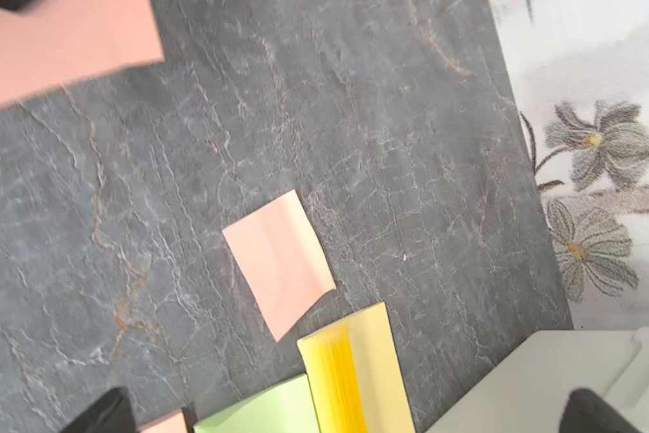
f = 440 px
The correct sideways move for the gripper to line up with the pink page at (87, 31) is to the left.
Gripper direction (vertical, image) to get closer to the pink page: up.
